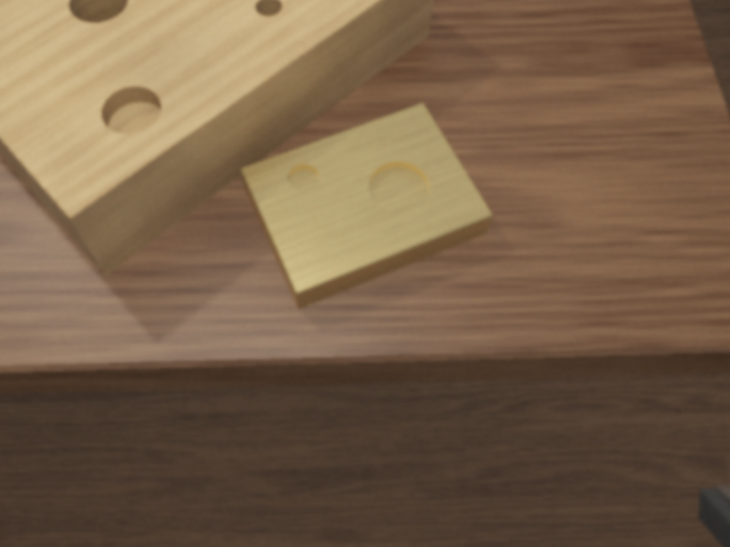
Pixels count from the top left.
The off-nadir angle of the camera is 25 degrees.
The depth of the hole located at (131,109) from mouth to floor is 0.010 m.
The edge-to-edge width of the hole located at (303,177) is 0.013 m.
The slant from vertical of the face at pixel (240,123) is 0 degrees.
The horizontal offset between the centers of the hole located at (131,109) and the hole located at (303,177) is 0.066 m.
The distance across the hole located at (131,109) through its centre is 0.023 m.
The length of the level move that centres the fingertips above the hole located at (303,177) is 0.157 m.
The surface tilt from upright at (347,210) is 90 degrees.
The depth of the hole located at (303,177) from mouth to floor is 0.004 m.
